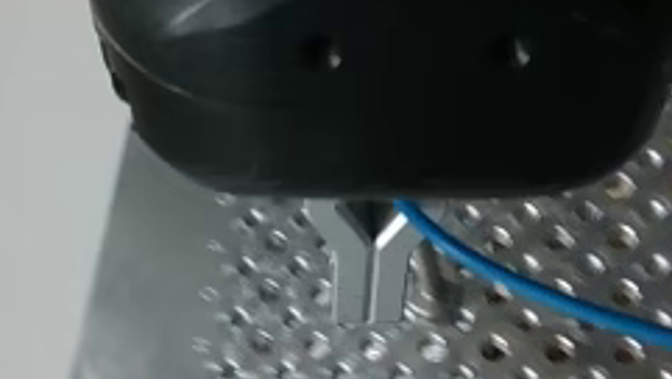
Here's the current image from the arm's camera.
- camera depth of pixel [478, 341] (mm): 280
- pixel [140, 310] compared to pixel [82, 121], nearer: pixel [140, 310]
- distance camera to pixel [235, 344] (mm): 298
- pixel [263, 221] distance from viewpoint (mm): 318
- distance camera to pixel [453, 313] (mm): 286
- depth to pixel [151, 268] (mm): 321
